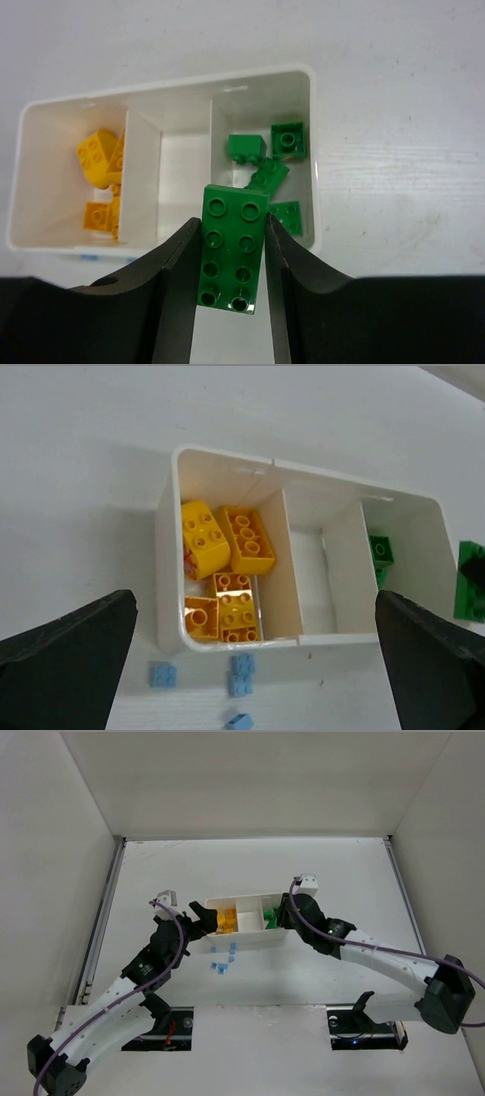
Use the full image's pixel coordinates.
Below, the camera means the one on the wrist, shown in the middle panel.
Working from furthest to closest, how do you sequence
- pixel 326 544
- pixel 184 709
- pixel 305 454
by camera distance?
pixel 305 454 → pixel 326 544 → pixel 184 709

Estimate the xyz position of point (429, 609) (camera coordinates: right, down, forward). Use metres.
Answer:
(0.187, 0.062, 0.396)

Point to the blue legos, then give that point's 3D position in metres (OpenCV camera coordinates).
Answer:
(242, 666), at (0.000, 0.098, 0.336)

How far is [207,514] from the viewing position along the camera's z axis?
33.3cm

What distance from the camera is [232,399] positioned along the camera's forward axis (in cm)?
44.9

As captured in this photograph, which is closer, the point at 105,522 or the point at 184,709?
the point at 184,709

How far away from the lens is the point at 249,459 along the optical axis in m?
0.308

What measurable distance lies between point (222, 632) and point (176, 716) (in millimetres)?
71

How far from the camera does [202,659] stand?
334 millimetres

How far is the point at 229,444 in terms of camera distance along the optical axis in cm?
42.4

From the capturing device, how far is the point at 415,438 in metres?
0.588

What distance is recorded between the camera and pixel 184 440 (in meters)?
0.402

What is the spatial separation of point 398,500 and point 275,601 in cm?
16.3

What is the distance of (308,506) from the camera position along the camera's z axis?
0.383 metres

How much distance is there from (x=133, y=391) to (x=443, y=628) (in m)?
0.374

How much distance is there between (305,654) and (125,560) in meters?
0.181

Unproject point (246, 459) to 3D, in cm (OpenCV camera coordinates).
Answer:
(0.4, -6.6, 30.7)

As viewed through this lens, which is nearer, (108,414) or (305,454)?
(108,414)
